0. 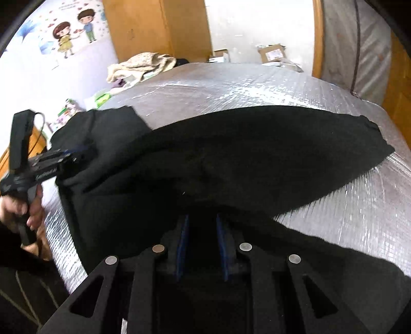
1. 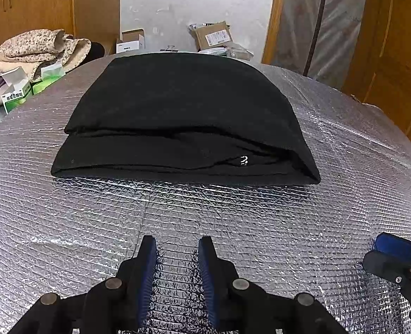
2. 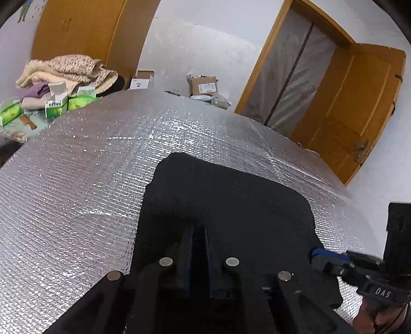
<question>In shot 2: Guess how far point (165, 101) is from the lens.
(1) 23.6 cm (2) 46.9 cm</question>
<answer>2</answer>
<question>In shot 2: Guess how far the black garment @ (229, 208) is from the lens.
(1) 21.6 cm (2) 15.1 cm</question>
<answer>2</answer>
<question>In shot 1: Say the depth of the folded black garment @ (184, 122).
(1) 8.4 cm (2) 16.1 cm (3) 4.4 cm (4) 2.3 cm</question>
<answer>2</answer>
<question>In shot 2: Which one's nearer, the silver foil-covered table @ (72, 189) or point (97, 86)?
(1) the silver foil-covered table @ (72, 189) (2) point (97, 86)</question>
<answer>1</answer>
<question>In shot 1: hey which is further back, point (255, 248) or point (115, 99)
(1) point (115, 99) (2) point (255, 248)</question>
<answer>1</answer>
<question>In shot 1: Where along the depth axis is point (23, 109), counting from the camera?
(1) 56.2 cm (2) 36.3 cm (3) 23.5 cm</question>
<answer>3</answer>
